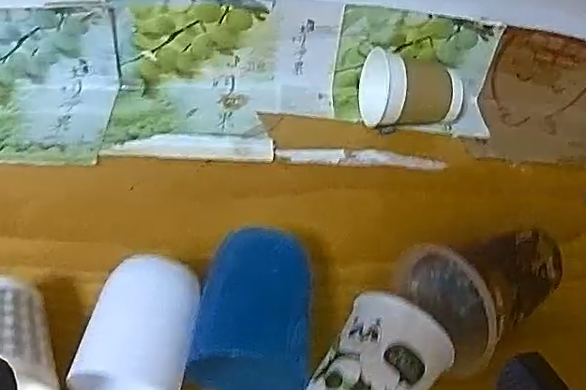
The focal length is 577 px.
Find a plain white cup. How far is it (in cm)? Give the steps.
Pixel: (136, 337)
Edge pixels: (90, 318), (190, 352)
Apparent size = sqrt((190 - 90)^2 + (352 - 318)^2) = 106 px
True size ≈ 6.2 cm
Depth = focal length * true size / apparent size = 577 * 6.2 / 106 = 33.7 cm
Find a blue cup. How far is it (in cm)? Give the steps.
Pixel: (251, 312)
Edge pixels: (199, 303), (313, 324)
Apparent size = sqrt((313 - 199)^2 + (324 - 303)^2) = 116 px
True size ≈ 7.1 cm
Depth = focal length * true size / apparent size = 577 * 7.1 / 116 = 35.3 cm
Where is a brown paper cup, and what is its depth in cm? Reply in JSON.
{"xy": [408, 89], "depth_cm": 50.2}
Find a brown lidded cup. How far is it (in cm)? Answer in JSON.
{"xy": [489, 295], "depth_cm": 31.7}
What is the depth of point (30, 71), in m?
0.544
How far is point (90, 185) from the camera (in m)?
0.470
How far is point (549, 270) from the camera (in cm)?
36.2
